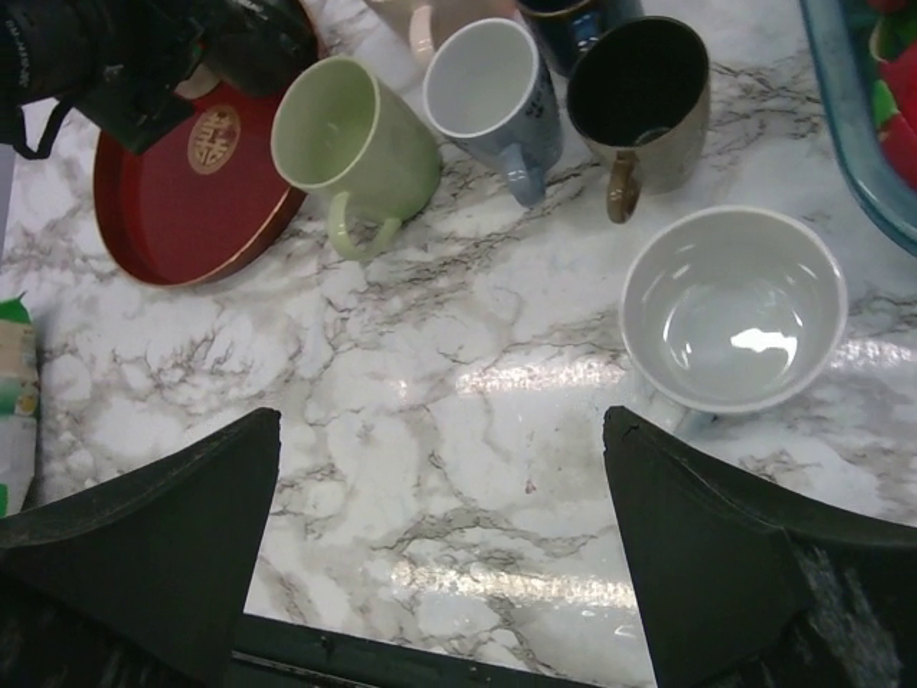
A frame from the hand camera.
Is the task mug at pixel column 489, row 89 found to the left or right of the green mug at pixel column 348, row 142 in this wrist-cam image? Answer: Right
Is a 8.9 inches forward movement of the gripper going to undershoot the green mug at pixel column 348, row 142 with the fingertips? True or false? Answer: True
